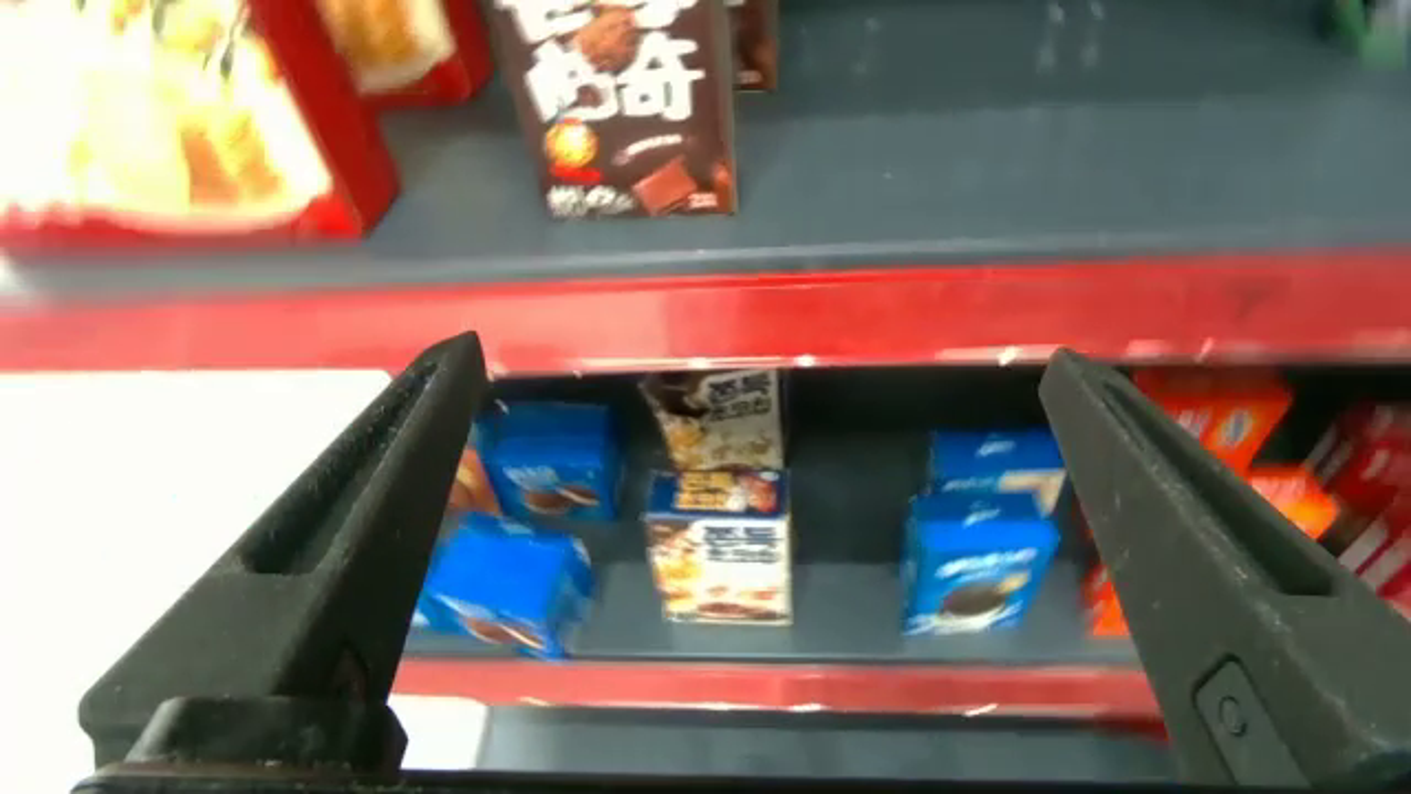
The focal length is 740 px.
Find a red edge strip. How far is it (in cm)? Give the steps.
Location: (1310, 305)
Opposite edges: (704, 277), (706, 366)
Apparent size = sqrt((706 - 704)^2 + (366 - 277)^2) = 89 px
Physical size ≈ 3.8 cm
Depth = focal length * physical size / apparent size = 740 * 3.8 / 89 = 31.6 cm
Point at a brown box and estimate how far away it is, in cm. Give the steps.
Location: (620, 76)
Opposite edges: (517, 109), (730, 104)
Apparent size = sqrt((730 - 517)^2 + (109 - 104)^2) = 213 px
Physical size ≈ 8.8 cm
Depth = focal length * physical size / apparent size = 740 * 8.8 / 213 = 30.6 cm
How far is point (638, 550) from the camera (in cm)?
70.2
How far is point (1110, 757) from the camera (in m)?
0.891
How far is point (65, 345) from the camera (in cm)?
36.2
